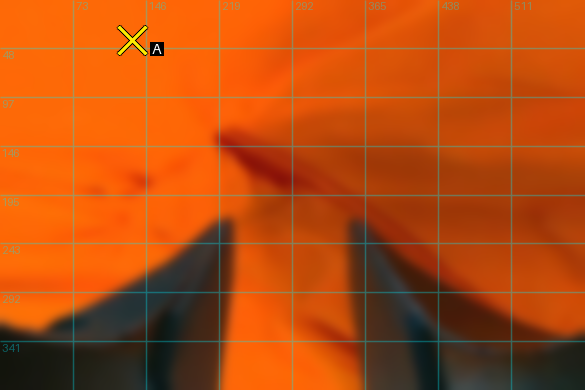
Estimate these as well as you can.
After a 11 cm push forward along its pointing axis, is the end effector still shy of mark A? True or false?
False
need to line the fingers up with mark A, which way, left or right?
Left
